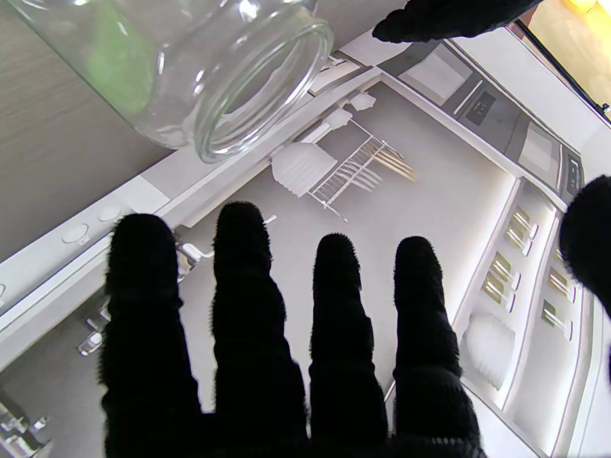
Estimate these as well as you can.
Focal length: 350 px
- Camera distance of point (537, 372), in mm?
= 525
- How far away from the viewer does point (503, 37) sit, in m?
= 0.99
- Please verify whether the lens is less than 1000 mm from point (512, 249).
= yes
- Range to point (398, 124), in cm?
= 69
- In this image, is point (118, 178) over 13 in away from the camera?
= yes
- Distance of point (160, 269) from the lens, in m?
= 0.10
